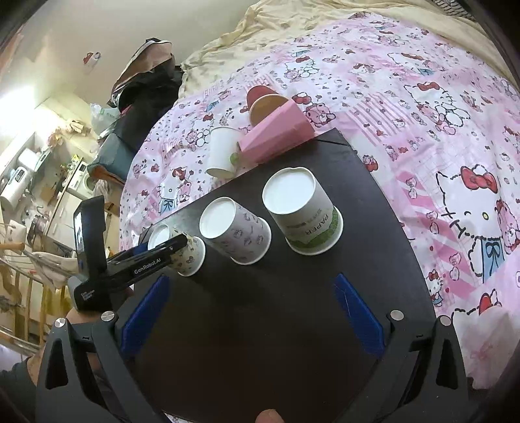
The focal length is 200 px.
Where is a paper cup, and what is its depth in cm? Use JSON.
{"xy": [237, 234], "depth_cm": 21.8}
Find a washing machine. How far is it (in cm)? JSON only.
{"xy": [82, 184], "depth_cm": 202.3}
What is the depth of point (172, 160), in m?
0.54
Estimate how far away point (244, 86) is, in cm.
50.6
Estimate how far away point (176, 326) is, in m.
0.27
